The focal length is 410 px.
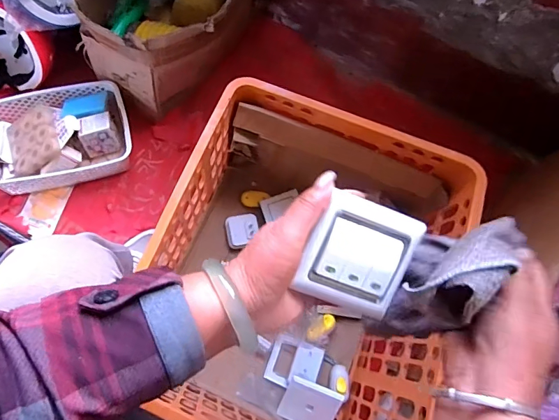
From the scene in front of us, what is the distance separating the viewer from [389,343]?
696mm

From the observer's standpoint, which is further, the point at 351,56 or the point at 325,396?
the point at 351,56

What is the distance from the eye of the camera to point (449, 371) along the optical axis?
341mm

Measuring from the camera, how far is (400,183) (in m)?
0.753

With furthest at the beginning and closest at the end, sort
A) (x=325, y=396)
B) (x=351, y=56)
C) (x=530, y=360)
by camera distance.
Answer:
(x=351, y=56)
(x=325, y=396)
(x=530, y=360)

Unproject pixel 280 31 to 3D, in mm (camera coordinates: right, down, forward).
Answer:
(0, -443, 982)

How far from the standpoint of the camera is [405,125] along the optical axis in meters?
1.063

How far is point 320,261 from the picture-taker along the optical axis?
326 mm

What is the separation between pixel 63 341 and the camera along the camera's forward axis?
25.9 cm

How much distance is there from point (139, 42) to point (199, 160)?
24.2 centimetres

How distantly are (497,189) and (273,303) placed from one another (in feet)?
2.841

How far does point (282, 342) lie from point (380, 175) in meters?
0.347

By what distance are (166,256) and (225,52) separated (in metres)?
0.505

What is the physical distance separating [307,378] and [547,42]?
713 mm

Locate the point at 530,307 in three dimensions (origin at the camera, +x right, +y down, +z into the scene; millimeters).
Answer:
(176, 67, 336)

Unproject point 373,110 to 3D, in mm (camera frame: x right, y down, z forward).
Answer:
(227, -254, 1054)

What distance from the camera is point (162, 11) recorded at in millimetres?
764

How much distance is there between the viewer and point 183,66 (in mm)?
750

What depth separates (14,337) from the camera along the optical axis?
25.3cm

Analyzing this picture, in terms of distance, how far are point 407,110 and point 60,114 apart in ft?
2.658

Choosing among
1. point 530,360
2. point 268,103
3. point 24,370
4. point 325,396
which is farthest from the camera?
point 325,396

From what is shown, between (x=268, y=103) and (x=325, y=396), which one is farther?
(x=325, y=396)

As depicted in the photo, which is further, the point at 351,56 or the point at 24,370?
the point at 351,56
